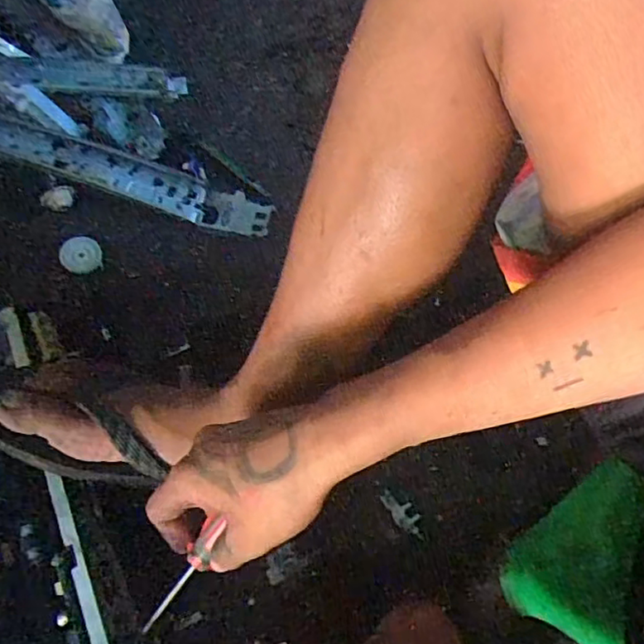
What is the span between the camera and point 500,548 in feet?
1.952

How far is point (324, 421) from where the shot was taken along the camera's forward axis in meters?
0.331

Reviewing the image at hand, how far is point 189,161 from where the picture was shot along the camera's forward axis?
0.791 metres

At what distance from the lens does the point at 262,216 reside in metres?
0.748

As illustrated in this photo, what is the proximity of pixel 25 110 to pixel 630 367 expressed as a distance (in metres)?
0.766

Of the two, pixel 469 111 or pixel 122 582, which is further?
pixel 122 582

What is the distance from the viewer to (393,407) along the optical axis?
32.4 centimetres

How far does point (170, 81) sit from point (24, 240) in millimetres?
282

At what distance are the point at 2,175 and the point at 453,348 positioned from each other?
0.645m

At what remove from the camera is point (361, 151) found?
14.36 inches

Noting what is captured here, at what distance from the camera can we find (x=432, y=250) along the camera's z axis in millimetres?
390

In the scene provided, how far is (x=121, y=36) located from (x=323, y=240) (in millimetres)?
625

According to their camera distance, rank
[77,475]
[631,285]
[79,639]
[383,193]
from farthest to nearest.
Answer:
[77,475]
[79,639]
[383,193]
[631,285]

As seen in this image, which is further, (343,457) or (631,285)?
(343,457)

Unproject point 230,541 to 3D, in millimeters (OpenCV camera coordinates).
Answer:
(-51, 123, 344)

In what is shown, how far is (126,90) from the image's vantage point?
80.7cm

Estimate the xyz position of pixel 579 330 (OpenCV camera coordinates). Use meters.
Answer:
(0.127, 0.004, 0.303)

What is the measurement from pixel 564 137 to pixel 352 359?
0.696 ft

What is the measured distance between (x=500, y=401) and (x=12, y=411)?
1.163ft

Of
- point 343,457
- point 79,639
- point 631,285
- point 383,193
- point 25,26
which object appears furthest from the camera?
point 25,26

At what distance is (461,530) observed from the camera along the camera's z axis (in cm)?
60.4

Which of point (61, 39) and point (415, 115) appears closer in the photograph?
point (415, 115)

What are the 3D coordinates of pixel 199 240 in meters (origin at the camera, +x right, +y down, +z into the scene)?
(-0.150, -0.100, 0.757)
